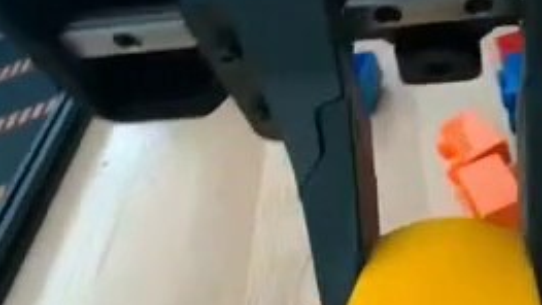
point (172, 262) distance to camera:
37 centimetres.
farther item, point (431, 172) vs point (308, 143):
Point (431, 172).
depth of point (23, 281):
42 centimetres.
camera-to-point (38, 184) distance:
48 centimetres.
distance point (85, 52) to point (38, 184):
33 centimetres.
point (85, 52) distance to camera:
17 centimetres.
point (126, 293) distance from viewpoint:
36 centimetres.
